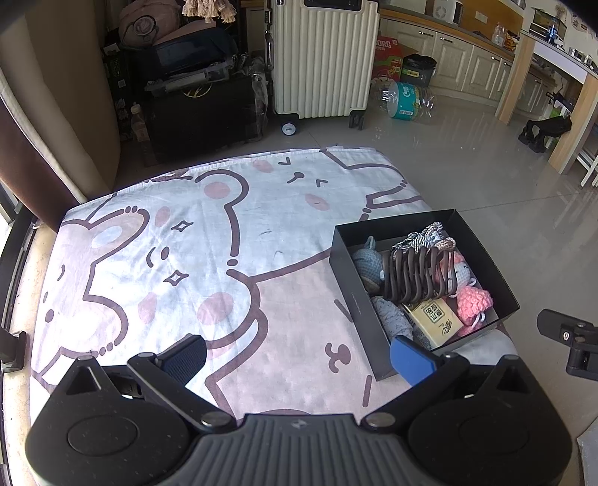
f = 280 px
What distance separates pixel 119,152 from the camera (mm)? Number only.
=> 711
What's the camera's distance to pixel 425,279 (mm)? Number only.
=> 312
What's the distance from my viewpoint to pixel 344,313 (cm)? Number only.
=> 33.7
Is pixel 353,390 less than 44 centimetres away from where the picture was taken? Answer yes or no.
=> Yes
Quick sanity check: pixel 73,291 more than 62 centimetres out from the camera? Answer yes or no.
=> No
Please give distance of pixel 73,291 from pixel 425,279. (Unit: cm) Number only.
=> 51.9
